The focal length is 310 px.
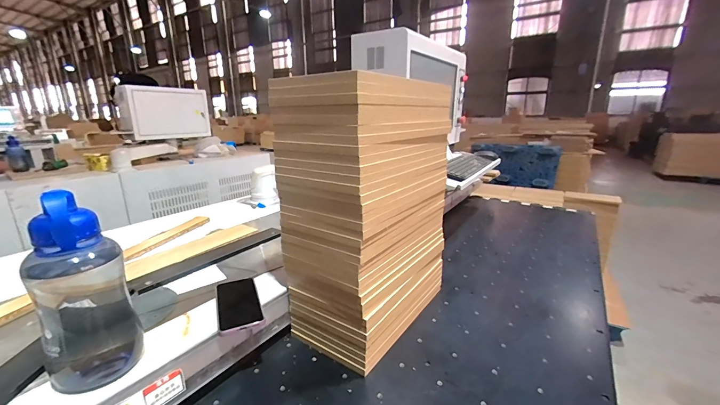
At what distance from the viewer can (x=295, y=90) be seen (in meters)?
0.512

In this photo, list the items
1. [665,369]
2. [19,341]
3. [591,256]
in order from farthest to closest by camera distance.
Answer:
[665,369] > [591,256] > [19,341]

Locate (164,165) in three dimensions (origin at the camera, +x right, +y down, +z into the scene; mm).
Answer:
(-1411, -263, 2259)

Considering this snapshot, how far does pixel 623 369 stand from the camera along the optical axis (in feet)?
5.925

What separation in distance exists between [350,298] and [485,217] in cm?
107.6

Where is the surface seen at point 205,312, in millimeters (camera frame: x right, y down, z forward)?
(-289, 205, 585)

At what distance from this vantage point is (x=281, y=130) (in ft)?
1.821

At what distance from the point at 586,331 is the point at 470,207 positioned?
0.982 metres

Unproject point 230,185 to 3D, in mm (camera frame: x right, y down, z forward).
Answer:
(-1070, -139, 2594)

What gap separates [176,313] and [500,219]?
4.261 feet

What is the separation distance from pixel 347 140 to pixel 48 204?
0.370 m

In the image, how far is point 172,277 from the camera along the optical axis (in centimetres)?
71.9

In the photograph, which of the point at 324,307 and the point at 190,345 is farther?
the point at 324,307

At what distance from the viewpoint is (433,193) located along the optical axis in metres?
0.729

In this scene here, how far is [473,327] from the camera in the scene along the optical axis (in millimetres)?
713

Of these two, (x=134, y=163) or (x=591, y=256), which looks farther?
(x=134, y=163)

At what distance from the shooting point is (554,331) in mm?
705

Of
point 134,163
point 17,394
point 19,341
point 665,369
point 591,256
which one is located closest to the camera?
point 17,394

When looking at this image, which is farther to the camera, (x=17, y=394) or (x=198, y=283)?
(x=198, y=283)

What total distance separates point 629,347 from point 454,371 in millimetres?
2093

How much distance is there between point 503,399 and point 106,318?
63.6 centimetres

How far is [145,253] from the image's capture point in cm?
82.3

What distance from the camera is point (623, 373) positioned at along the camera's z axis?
5.805 feet
